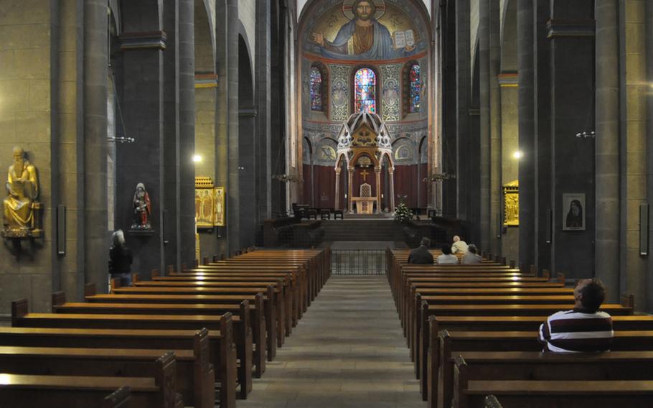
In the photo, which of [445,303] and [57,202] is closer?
[445,303]

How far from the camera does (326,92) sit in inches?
1874

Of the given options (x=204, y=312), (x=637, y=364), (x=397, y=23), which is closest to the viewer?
(x=637, y=364)

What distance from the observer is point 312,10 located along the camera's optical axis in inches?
1751

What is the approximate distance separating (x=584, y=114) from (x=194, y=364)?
11.0m

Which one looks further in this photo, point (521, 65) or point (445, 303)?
point (521, 65)

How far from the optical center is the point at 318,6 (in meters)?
44.7

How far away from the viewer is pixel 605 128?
33.5 feet

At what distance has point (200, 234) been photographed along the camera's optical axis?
2028 centimetres

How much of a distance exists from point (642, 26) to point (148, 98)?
9.50m

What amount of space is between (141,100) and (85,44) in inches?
149

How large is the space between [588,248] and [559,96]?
3.06 meters

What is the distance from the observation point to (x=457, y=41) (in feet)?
86.8

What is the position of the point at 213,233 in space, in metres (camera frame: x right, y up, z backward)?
(-3.42, -0.90, -20.27)

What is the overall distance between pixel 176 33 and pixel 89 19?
4804 millimetres

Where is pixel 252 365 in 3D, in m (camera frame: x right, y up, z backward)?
(-0.84, -1.85, -7.65)

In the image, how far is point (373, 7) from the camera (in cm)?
4491

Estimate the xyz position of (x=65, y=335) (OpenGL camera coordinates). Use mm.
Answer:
(-2076, -1042, -5332)

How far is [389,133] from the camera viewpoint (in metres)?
42.2

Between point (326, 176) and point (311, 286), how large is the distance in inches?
1334

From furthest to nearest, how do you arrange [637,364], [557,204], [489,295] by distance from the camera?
[557,204] → [489,295] → [637,364]

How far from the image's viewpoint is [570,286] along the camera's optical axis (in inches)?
520

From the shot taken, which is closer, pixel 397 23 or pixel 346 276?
pixel 346 276
